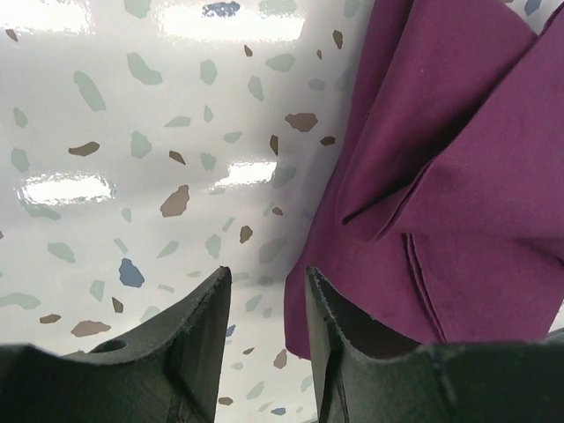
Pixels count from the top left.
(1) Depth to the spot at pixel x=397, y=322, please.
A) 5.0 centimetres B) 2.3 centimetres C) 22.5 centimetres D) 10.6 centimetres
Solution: C
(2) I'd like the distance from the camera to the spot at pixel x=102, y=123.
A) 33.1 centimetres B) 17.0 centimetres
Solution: B
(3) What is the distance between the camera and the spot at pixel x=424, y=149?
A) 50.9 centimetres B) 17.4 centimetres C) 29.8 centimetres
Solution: B
